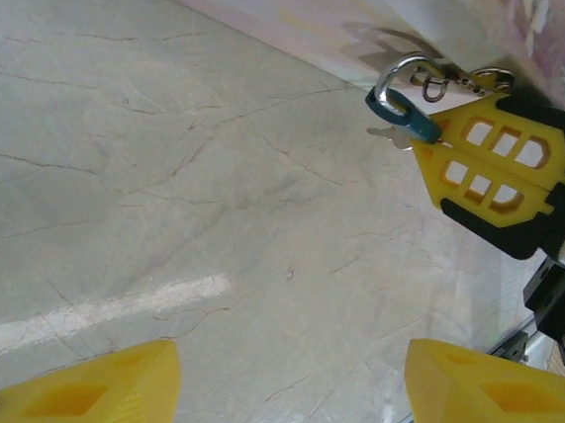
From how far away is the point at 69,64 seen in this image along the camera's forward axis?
11.8 cm

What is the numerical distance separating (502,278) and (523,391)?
402 millimetres

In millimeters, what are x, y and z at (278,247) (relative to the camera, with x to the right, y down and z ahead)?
(-2, 18, 189)

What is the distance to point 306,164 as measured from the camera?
190mm

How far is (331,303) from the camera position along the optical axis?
0.23 meters

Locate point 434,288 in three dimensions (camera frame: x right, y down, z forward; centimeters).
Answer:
(12.4, 6.2, 31.3)

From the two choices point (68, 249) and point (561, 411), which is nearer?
point (561, 411)

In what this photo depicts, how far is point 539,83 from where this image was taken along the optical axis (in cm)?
14.0

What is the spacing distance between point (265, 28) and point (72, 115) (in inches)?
2.89

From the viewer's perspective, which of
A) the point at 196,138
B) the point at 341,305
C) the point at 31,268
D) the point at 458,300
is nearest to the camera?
the point at 31,268

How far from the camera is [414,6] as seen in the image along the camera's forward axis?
0.10 metres

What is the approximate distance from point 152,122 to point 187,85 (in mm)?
19

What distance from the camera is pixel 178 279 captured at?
0.16 metres

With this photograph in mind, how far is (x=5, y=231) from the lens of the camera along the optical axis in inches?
4.54

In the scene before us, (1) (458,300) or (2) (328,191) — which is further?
(1) (458,300)

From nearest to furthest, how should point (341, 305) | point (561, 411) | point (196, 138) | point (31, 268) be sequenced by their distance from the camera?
1. point (561, 411)
2. point (31, 268)
3. point (196, 138)
4. point (341, 305)

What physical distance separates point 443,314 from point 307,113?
0.24 metres

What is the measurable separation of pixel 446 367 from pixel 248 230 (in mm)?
114

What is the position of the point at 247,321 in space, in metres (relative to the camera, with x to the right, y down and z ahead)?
(-0.017, 0.053, 0.186)

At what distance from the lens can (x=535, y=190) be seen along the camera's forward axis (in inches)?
5.32

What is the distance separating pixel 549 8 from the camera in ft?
0.44

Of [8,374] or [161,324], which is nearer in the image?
[8,374]

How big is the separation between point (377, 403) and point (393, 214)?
0.486ft
